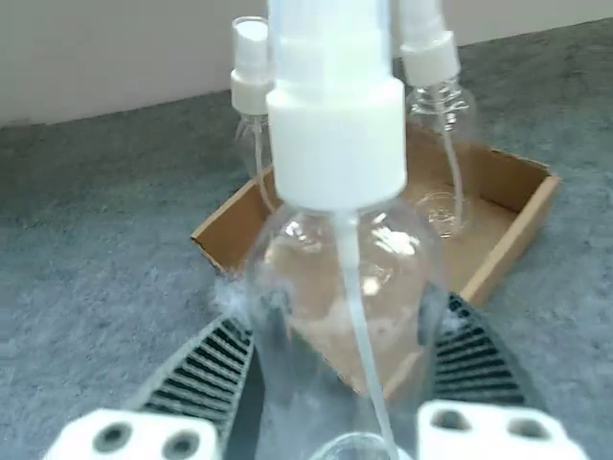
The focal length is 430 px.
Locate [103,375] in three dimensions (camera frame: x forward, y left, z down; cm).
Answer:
(27.3, 12.7, 9.2)

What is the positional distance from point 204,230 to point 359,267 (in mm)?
201

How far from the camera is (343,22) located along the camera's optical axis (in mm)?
66

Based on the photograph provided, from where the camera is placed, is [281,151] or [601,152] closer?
[281,151]

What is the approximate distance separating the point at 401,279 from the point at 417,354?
18 millimetres

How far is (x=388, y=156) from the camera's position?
74 mm

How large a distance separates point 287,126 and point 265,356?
0.161ft

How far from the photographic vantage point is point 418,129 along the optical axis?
21.0cm

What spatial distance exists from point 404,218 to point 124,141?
0.406 metres

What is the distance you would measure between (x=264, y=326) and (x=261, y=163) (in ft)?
0.548

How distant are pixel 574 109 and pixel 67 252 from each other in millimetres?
397

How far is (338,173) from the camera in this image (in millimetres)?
72

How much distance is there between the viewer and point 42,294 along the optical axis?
329 mm

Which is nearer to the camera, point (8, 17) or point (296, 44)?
point (296, 44)

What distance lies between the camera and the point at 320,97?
6.8 centimetres

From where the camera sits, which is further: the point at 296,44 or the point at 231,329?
the point at 231,329

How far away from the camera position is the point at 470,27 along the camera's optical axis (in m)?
0.367

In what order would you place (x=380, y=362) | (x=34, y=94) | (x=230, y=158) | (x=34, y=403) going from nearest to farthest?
1. (x=380, y=362)
2. (x=34, y=403)
3. (x=230, y=158)
4. (x=34, y=94)

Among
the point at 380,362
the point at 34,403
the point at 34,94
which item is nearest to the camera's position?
the point at 380,362

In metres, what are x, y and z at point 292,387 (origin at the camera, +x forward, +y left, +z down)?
(0.093, 0.003, 0.034)

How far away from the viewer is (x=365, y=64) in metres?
0.068

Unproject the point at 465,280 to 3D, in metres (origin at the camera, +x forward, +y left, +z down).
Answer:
(0.246, -0.091, 0.029)

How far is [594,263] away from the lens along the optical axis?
236 millimetres
